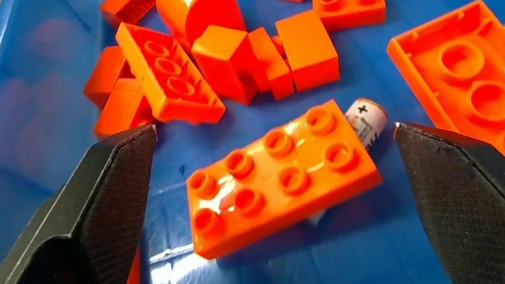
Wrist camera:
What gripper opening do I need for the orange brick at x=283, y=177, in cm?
3.1 centimeters

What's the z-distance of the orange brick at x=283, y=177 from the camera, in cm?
11.2 centimeters

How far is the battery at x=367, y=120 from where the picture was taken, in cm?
11.9 centimeters

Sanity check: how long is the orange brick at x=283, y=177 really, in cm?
6.0 centimeters

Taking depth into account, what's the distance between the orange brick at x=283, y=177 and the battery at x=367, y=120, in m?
0.036 meters

